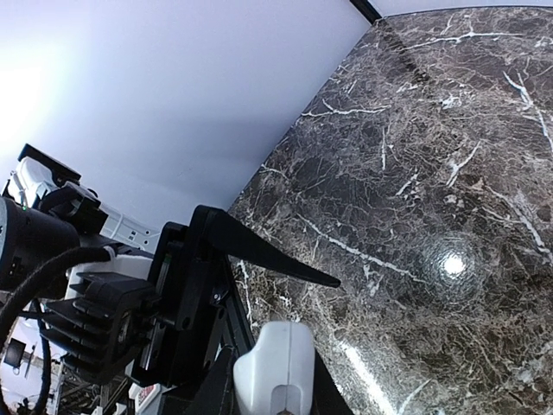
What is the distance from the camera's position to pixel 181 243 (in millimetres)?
161

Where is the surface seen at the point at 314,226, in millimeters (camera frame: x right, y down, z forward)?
(72, 29, 458)

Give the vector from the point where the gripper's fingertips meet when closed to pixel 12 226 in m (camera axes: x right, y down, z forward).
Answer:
(-0.138, -0.042, 0.025)

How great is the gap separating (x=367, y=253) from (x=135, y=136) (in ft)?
1.918

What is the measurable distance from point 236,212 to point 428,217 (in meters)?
0.486

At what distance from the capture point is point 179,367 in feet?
0.521

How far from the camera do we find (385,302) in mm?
296

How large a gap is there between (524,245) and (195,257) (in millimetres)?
276

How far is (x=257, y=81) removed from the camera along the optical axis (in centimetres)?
68.2

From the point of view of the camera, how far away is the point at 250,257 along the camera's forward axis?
6.00 inches

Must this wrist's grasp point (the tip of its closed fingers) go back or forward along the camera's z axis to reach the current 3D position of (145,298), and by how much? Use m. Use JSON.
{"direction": "forward", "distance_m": 0.050}

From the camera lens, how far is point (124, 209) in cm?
71.4

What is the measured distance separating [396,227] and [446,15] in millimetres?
459

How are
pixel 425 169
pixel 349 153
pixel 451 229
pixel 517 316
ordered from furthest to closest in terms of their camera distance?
1. pixel 349 153
2. pixel 425 169
3. pixel 451 229
4. pixel 517 316

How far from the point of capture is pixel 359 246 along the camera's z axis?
36.8 cm

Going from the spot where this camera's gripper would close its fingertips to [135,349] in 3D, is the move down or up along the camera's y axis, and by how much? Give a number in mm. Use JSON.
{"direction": "down", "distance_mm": 23}

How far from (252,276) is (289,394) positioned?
0.470 metres

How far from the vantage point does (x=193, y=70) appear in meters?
0.630

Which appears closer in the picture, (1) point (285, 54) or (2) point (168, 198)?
(1) point (285, 54)

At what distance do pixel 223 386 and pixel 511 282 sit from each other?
0.262m

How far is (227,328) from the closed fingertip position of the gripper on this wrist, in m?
0.446

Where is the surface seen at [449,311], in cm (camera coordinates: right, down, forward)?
(17.1, 9.8, 23.3)

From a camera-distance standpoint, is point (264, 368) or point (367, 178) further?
point (367, 178)

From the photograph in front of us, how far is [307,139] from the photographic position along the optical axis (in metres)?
0.616

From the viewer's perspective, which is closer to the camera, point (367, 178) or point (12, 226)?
point (12, 226)

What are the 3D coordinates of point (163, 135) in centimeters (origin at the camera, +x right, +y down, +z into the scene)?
(-25.3, -17.6, 67.2)

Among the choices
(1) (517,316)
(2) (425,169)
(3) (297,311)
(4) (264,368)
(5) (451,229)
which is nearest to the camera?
(4) (264,368)
